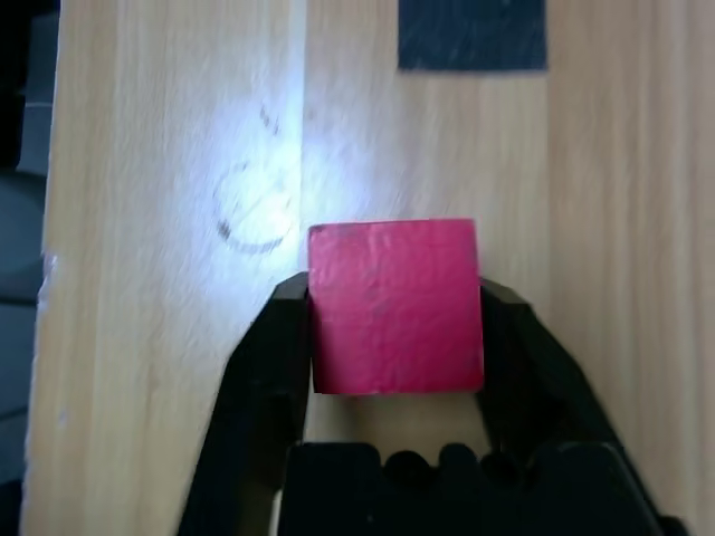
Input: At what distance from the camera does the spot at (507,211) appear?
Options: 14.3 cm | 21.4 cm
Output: 14.3 cm
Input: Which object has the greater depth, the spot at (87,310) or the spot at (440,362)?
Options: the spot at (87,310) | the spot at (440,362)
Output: the spot at (87,310)
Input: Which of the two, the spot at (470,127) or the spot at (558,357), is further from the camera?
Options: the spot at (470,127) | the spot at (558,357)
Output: the spot at (470,127)
